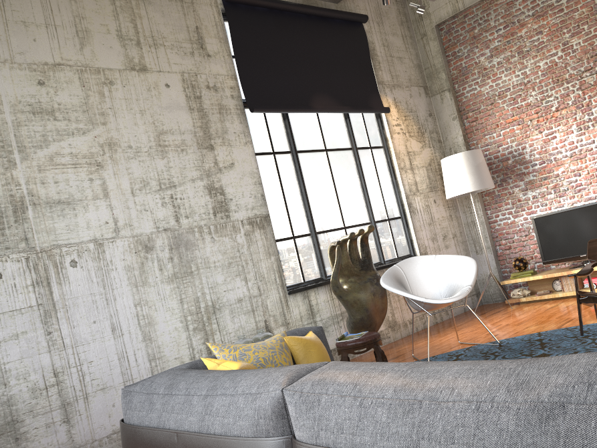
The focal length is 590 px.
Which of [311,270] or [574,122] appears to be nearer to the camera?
[311,270]

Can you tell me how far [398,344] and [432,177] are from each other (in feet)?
9.34

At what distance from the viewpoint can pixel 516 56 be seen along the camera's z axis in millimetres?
8351

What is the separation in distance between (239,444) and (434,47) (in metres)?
8.25

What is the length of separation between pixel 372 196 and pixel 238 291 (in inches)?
107

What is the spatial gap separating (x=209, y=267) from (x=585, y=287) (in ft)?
16.2

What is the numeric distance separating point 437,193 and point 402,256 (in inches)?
51.5

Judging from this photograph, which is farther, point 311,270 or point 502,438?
point 311,270

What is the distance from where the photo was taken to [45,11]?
18.1 feet

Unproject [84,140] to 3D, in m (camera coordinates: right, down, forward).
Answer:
(-1.96, -0.77, 5.50)

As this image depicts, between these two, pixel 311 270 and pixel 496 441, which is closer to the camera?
pixel 496 441

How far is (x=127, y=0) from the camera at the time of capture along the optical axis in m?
6.11

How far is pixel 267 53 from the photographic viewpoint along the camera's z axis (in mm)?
7208

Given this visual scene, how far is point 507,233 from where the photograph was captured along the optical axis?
8.74 metres

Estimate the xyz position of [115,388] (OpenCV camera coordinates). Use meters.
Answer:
(-1.59, 1.43, 5.19)

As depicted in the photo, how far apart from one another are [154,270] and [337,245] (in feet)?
6.49

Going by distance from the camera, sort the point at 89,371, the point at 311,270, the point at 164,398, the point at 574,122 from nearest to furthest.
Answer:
the point at 164,398
the point at 89,371
the point at 311,270
the point at 574,122

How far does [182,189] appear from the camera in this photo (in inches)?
238

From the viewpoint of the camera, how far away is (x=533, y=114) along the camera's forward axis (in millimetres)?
8254

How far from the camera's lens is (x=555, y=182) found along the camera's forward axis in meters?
8.14

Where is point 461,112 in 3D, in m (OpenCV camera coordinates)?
(2.51, -1.72, 9.08)

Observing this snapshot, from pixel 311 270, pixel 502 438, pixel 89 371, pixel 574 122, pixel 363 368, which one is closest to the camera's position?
pixel 502 438

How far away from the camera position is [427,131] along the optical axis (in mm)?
9084
